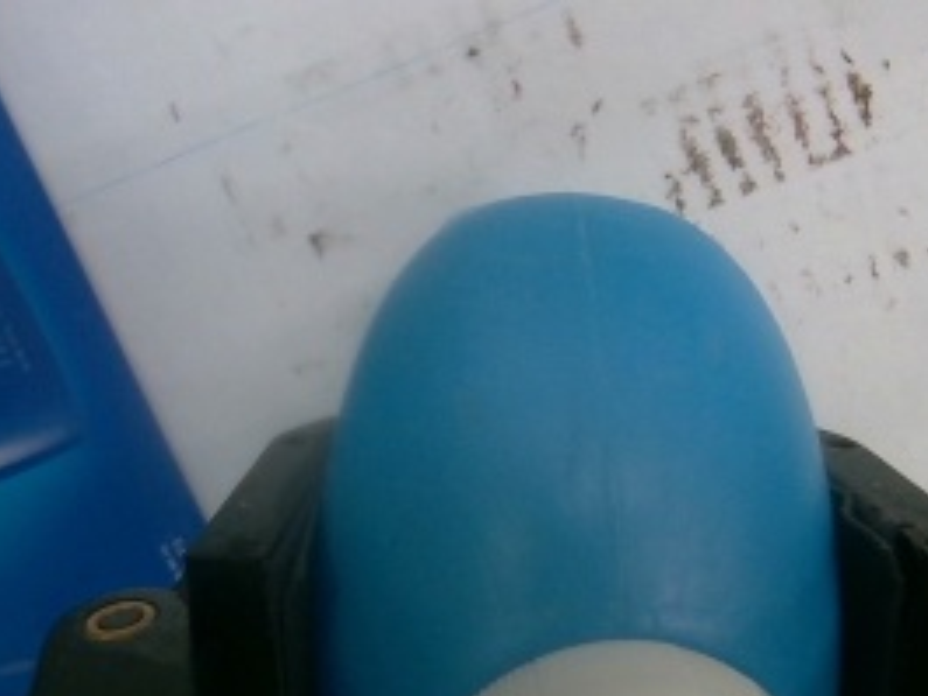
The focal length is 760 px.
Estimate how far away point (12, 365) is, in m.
0.190
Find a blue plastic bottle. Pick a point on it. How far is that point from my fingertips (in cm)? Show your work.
Where the fingertips would meet: pixel (548, 470), depth ~ 11.4 cm
Blue plastic bottle: pixel (579, 491), depth ~ 7.5 cm
Ahead = object depth - fingertip depth = 7.5 - 11.4 = -3.9 cm
Right of the fingertips ~ 0.0 cm
Down from the fingertips ~ 0.0 cm
Distance = sqrt(ahead**2 + right**2 + down**2) = sqrt((-3.9)**2 + 0.0**2 + 0.0**2) = 3.9 cm
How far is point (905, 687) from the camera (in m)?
0.077
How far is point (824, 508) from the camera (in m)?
0.089
